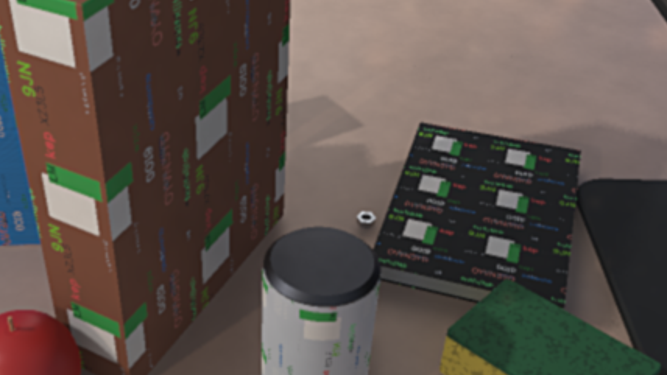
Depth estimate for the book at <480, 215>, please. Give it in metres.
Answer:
0.702
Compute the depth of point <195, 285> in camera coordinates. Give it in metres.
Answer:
0.593
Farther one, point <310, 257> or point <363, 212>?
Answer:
point <363, 212>
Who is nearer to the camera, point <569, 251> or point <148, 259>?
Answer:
point <148, 259>
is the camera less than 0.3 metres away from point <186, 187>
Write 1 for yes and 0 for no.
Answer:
0
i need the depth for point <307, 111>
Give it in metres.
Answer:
0.841
